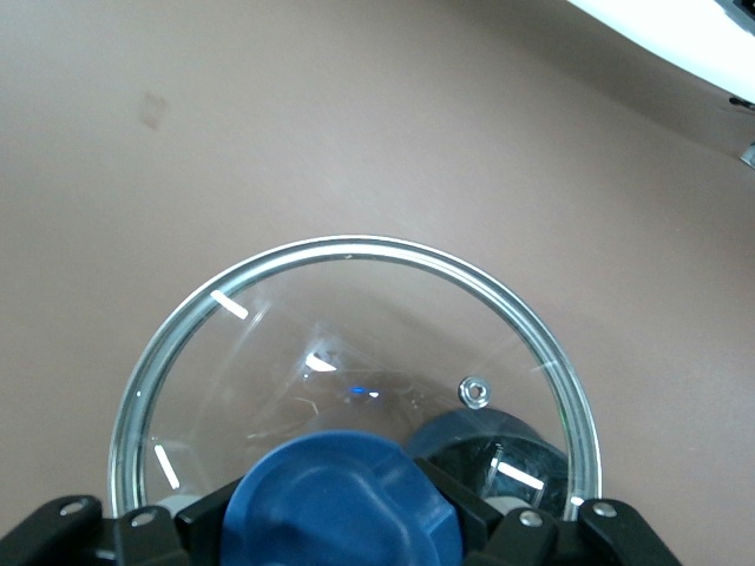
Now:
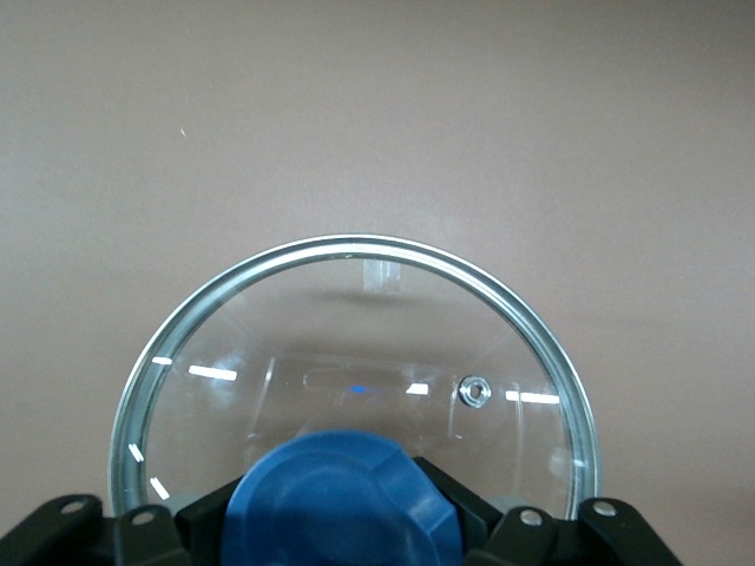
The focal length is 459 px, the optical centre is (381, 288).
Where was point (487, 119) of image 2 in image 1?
[262, 42]
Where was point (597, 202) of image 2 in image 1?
[311, 129]
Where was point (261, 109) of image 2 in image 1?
out of view
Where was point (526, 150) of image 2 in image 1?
[279, 74]
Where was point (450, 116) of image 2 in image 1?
[238, 29]
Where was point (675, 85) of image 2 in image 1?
[399, 73]
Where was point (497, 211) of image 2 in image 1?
[241, 106]
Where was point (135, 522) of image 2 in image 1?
on the gripper
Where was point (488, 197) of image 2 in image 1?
[240, 95]
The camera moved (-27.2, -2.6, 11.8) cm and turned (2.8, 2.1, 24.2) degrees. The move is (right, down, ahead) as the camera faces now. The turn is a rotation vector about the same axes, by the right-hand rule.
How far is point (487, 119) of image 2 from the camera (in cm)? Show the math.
Same point in image 1: (262, 42)
Lens distortion: small
Without the rotation = (262, 42) rotated by (-2.8, -2.1, -24.2) degrees = (162, 139)
Shift in x = 162 - 487 = -325 px
Pixels from centre = 162 - 381 = -219 px
Depth = (focal length * move right - pixels from centre * move ahead) / shift = (459 * (-27.2) - (-219) * 11.8) / (-325) = (-12484.8 - (-2584.2)) / (-325) = -9900.6 / (-325) = 30.5 cm
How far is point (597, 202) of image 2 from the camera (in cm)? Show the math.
Same point in image 1: (311, 129)
Lens distortion: small
Without the rotation = (311, 129) rotated by (-2.8, -2.1, -24.2) degrees = (241, 197)
Shift in x = 241 - 597 = -356 px
Pixels from centre = 241 - 381 = -140 px
Depth = (focal length * move right - pixels from centre * move ahead) / shift = (459 * (-27.2) - (-140) * 11.8) / (-356) = (-12484.8 - (-1652)) / (-356) = -10832.8 / (-356) = 30.4 cm
